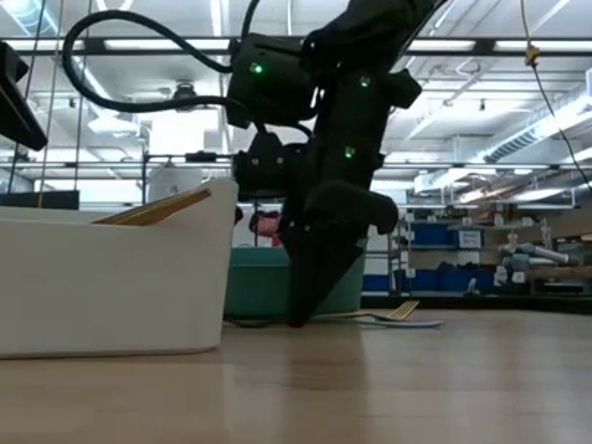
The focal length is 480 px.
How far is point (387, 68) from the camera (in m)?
0.399
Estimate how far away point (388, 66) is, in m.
0.397
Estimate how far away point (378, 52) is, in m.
0.379
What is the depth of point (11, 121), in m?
0.279
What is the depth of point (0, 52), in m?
0.323
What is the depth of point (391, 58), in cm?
38.1
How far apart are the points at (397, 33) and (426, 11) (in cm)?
3.1
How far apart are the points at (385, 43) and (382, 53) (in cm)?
0.8
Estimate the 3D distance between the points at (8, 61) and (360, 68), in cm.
27.2
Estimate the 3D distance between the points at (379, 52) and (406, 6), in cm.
4.1
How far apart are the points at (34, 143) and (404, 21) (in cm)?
29.0
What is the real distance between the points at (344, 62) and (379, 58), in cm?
4.1
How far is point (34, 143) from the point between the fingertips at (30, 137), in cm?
1.6
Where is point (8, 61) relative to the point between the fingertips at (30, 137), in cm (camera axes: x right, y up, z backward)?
-2.6, 5.7, -2.6
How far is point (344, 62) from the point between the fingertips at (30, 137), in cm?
26.5
